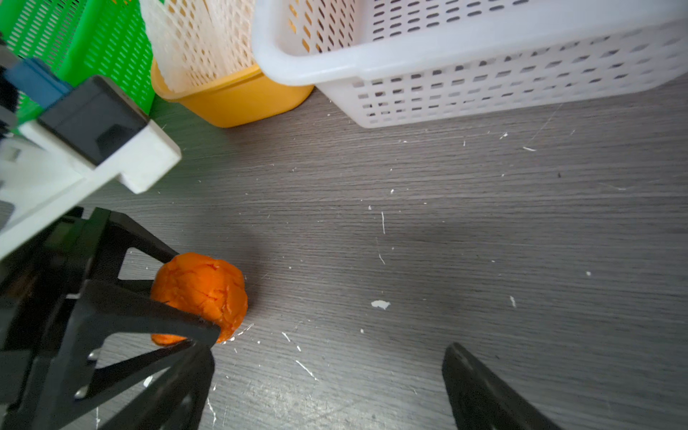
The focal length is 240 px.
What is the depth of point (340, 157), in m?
0.211
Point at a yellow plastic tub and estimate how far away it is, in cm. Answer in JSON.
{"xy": [240, 99], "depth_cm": 21.5}
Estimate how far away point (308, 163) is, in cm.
22.2
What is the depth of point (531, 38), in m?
0.081
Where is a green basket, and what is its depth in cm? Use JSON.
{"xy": [87, 36], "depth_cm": 23.6}
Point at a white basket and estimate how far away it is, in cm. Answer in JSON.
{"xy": [407, 61], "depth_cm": 9.3}
